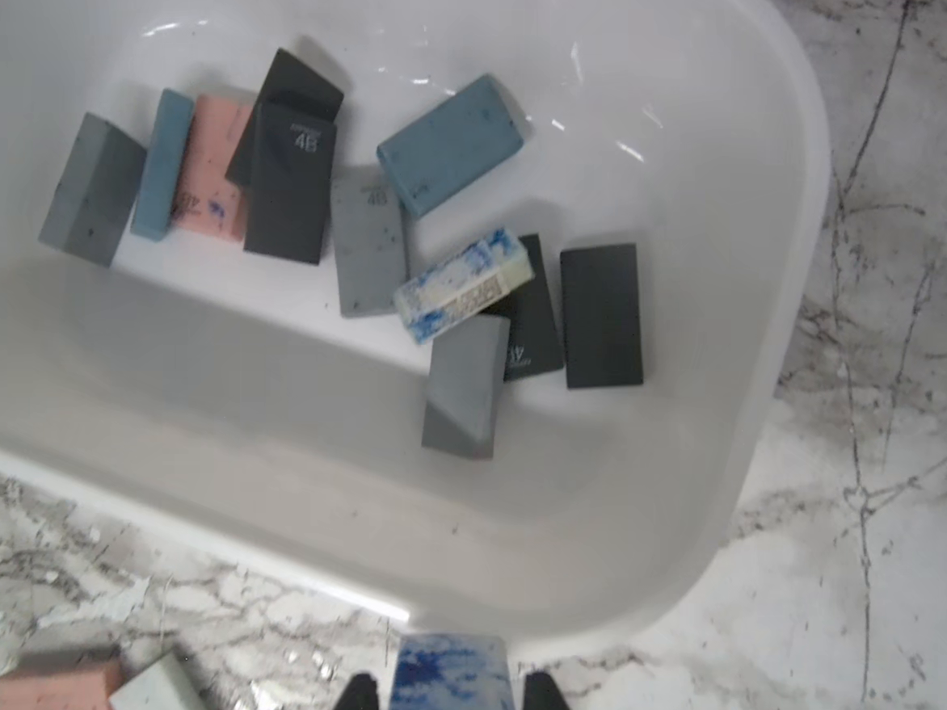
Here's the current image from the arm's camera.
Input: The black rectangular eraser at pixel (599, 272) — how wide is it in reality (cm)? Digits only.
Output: 2.5
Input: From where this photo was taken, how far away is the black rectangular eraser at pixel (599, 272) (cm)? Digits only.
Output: 18.3
